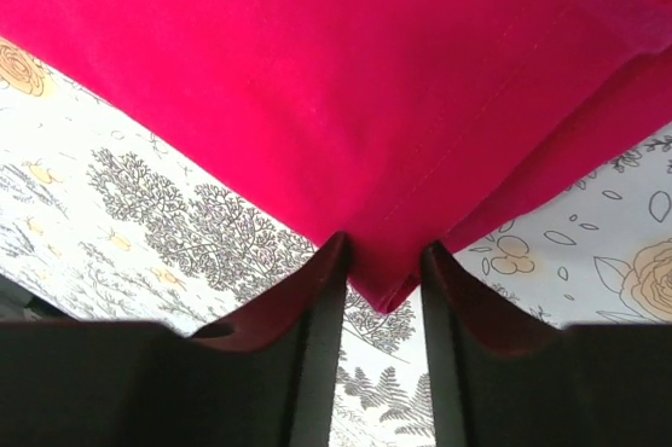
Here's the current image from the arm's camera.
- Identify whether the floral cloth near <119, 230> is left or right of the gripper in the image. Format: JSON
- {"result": "left"}
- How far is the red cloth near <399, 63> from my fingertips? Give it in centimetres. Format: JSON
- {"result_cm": 6.1}
